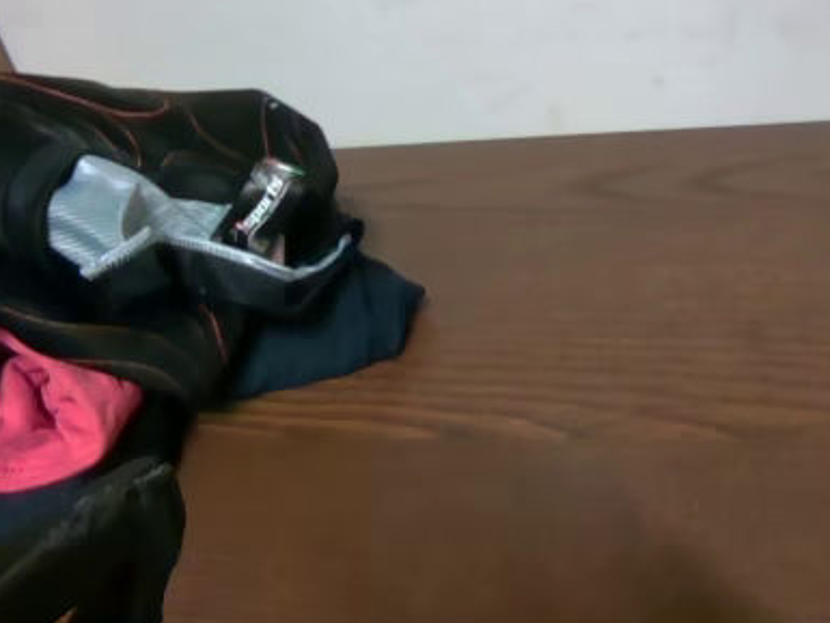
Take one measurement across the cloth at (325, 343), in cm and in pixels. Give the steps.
Actual size ≈ 10.1 cm
Edges: (257, 395), (409, 282)
Apparent size = √((409 - 257)² + (395 - 282)²) = 189 px
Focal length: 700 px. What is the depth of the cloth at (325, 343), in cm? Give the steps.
Depth = focal length × actual size / apparent size = 700 × 10.1 / 189 = 37.4 cm
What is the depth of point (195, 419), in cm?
35.9
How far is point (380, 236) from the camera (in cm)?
50.4
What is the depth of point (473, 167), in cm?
58.6
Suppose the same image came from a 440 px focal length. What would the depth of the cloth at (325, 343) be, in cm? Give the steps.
Depth = focal length × actual size / apparent size = 440 × 10.1 / 189 = 23.5 cm
